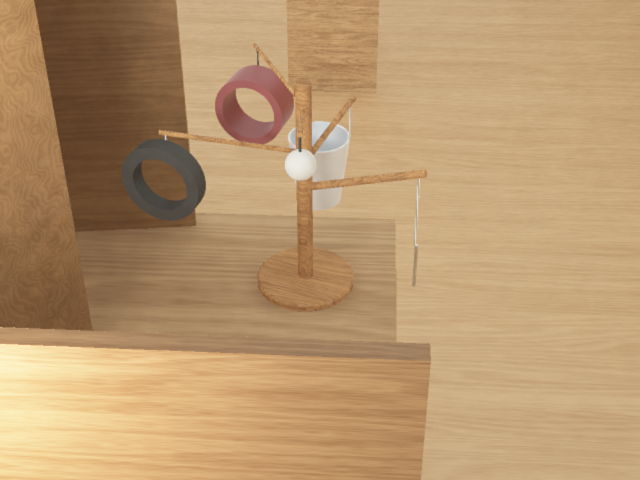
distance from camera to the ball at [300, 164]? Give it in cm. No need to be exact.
approx. 123 cm
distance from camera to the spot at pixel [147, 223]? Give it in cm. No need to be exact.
approx. 157 cm
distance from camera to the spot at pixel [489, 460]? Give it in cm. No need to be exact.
approx. 215 cm
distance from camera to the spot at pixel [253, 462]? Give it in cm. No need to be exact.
approx. 85 cm
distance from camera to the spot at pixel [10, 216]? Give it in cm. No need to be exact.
approx. 115 cm
